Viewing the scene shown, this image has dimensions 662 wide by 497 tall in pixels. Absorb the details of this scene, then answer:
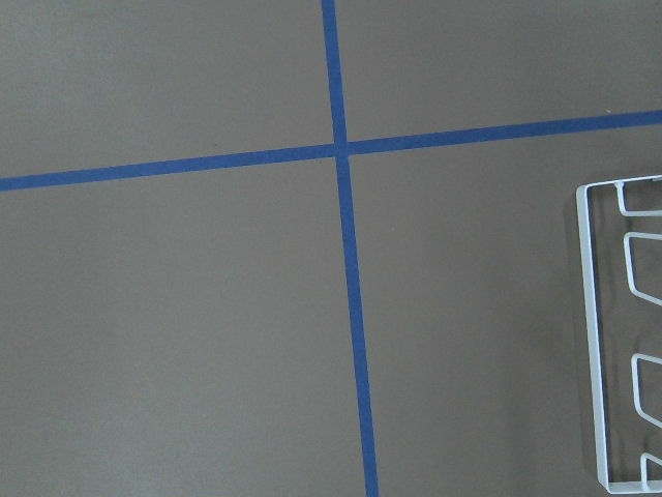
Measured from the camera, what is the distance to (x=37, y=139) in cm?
38.7

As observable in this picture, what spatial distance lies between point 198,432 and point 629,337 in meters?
0.34

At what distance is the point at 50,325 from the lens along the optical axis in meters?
0.40

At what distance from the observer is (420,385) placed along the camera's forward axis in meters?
0.37

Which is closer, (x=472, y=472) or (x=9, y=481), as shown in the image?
(x=472, y=472)

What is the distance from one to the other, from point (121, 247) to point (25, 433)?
181 millimetres

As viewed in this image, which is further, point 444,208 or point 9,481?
point 9,481

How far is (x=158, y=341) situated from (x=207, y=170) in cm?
14.3

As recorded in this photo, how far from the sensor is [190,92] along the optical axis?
0.38m

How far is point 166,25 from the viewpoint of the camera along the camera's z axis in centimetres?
37.4

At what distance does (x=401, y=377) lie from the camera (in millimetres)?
375

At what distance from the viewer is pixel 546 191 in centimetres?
35.9

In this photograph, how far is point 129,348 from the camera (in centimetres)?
39.2

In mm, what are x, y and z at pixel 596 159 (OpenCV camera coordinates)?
(197, -67, 355)

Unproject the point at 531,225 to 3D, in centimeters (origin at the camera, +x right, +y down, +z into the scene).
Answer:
(15.0, -1.9, 36.1)

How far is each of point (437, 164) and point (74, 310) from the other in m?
0.31

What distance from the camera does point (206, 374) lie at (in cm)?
38.8

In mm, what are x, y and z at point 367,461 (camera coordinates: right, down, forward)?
(29, 167, 381)

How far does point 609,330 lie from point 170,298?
0.34 metres

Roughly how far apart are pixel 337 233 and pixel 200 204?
0.366 feet

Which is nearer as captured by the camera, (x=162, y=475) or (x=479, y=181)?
(x=479, y=181)
